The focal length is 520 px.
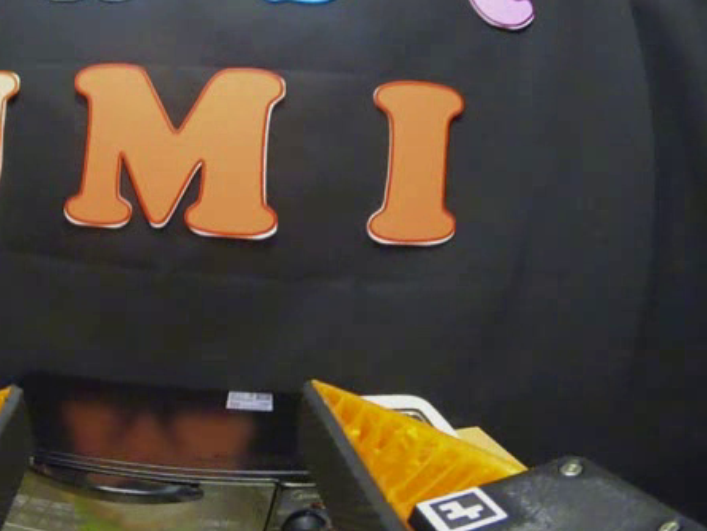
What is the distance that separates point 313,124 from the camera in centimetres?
77.3

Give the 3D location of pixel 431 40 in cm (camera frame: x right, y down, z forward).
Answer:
(15.7, -41.4, 80.2)

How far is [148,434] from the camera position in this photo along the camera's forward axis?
0.394 m

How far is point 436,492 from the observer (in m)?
0.100

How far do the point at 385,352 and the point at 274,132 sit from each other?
1.414ft

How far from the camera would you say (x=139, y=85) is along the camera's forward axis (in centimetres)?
71.0

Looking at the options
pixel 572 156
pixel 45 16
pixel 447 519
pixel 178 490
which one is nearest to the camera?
pixel 447 519

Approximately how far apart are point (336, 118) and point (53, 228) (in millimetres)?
492

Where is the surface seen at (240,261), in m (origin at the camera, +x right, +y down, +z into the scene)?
(-0.169, -0.006, 0.774)

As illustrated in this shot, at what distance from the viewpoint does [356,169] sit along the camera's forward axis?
31.18 inches

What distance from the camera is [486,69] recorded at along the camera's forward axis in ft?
2.707

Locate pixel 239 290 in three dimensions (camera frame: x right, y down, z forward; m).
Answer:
(-0.171, 0.044, 0.778)

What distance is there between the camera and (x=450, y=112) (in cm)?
81.2

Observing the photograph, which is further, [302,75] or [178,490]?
[302,75]

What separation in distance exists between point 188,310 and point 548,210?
628 mm

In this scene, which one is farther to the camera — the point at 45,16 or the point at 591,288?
the point at 591,288

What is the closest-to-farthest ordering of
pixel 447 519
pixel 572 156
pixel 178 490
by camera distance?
pixel 447 519, pixel 178 490, pixel 572 156

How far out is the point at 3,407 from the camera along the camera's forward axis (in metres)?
0.112

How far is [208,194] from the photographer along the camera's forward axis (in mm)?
752

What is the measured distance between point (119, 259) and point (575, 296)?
2.579 feet

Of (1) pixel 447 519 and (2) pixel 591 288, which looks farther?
(2) pixel 591 288

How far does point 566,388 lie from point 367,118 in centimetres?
67.0

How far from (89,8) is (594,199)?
97.5cm
